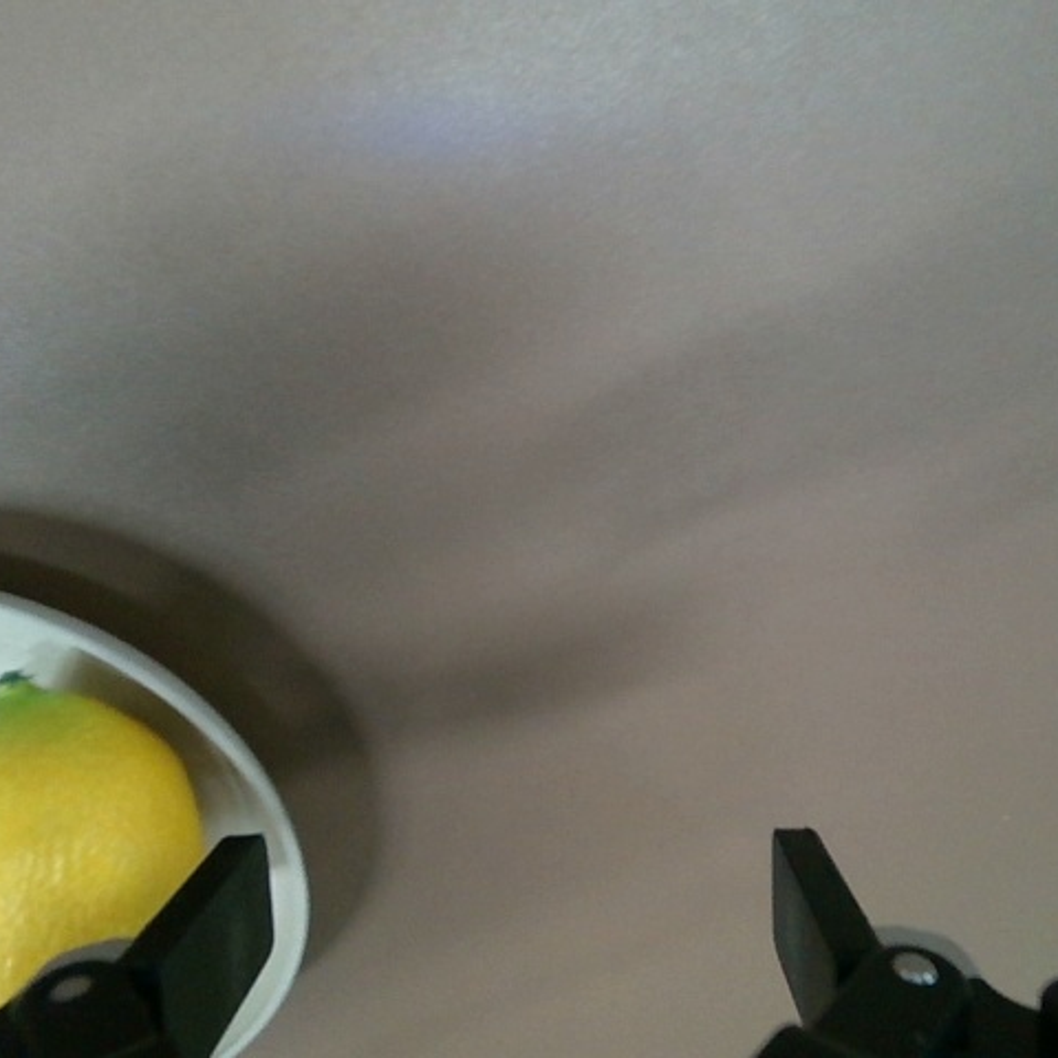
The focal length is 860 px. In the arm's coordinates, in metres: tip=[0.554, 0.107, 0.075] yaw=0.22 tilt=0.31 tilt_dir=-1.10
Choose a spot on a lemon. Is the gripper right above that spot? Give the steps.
Lemon: at (54, 827)
Going straight down, the gripper lands at: (514, 620)
Gap right in the picture ≈ -0.105 m
Gap up in the picture ≈ -0.015 m
Picture right, in the arm's axes = (cos(yaw), sin(yaw)) = (cos(0.22), sin(0.22)) = (0.976, 0.218)
Picture up, in the arm's axes = (-sin(yaw), cos(yaw)) = (-0.218, 0.976)
Move = gap right * picture right + gap up * picture up = -0.105 * (0.976, 0.218) + (-0.015) * (-0.218, 0.976) = (-0.099, -0.038) m
Goal = tip + move = (0.554, 0.107) + (-0.099, -0.038) = (0.455, 0.069) m
Distance to move = sqrt((-0.099)^2 + (-0.038)^2) = 0.106 m
Lined up (within 0.02 m)? 0.106 >= 0.02, so no
